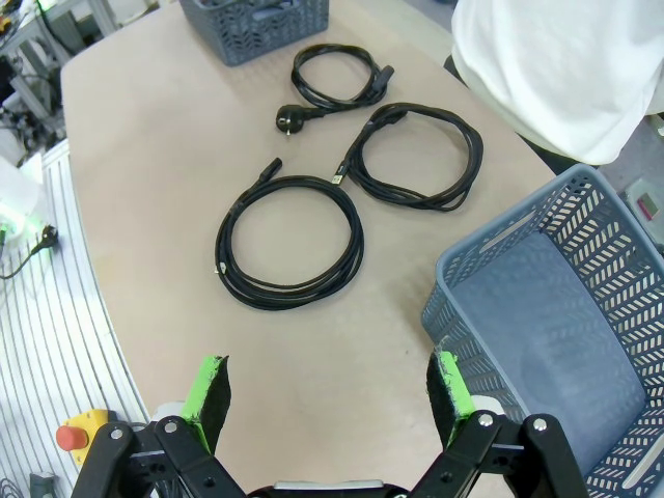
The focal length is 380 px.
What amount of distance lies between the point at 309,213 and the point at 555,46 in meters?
0.38

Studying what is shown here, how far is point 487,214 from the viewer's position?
17.06 inches

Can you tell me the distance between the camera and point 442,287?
0.27 m

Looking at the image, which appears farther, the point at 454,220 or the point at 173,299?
the point at 454,220

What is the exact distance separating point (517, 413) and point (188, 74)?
665 millimetres

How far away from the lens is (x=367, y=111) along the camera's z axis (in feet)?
1.65

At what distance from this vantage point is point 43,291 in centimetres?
54.3

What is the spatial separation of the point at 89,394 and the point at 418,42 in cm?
80.5

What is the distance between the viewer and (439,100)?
0.51m

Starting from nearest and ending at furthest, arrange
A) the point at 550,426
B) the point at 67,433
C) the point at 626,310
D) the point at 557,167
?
the point at 550,426 < the point at 626,310 < the point at 67,433 < the point at 557,167

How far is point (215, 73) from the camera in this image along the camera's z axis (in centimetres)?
55.8

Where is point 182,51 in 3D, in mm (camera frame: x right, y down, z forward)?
(-287, -386, 593)

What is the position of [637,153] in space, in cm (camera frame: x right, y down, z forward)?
(119.6, -41.0, 110.0)

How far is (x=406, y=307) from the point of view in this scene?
0.39m

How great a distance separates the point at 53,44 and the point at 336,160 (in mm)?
1797

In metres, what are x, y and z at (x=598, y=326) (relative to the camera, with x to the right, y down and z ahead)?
(0.314, 0.083, 0.366)

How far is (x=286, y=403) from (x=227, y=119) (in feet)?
1.29

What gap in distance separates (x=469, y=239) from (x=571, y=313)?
0.21m

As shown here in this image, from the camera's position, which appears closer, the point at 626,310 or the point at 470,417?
the point at 470,417

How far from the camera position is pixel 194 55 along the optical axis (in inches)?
22.98

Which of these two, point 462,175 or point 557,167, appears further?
point 557,167

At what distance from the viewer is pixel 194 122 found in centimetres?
51.0

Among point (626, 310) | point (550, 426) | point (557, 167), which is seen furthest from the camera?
point (557, 167)
